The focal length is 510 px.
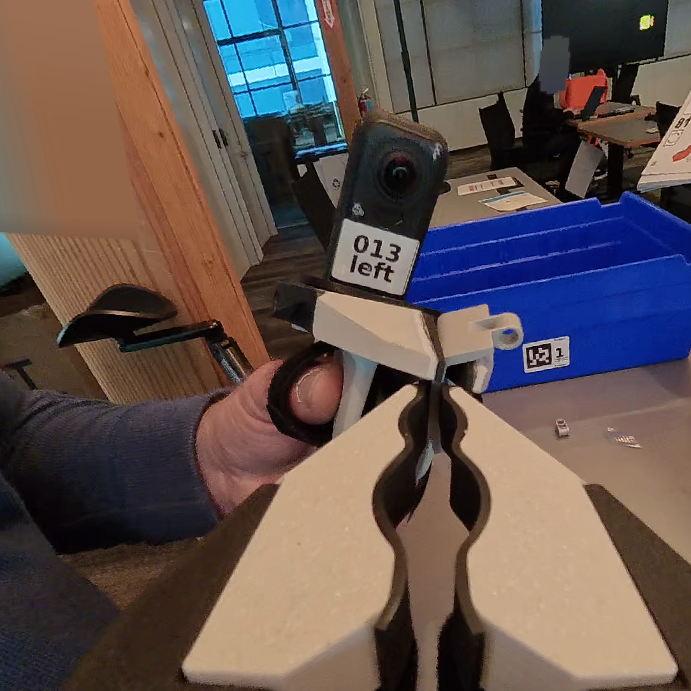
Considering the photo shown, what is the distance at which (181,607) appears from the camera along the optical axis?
7.1 centimetres

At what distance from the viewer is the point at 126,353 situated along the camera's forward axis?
70.2 cm

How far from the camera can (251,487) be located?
0.263 m

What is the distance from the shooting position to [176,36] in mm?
5026

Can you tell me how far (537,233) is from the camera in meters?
0.581

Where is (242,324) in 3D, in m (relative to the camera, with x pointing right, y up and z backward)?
(-0.138, 0.017, -0.805)

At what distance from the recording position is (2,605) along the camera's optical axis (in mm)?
219

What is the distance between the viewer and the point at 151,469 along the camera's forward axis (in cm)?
31.2

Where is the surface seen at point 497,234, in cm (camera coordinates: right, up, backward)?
(17.9, 11.8, -59.0)

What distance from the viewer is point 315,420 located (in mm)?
189

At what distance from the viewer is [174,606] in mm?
71
